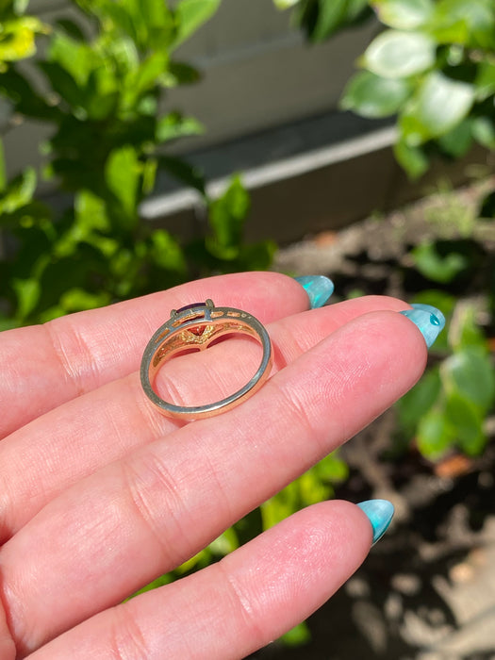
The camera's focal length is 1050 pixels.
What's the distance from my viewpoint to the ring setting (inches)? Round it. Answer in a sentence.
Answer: It's roughly 6 in from the lens.
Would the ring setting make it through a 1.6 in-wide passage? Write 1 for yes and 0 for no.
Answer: 1
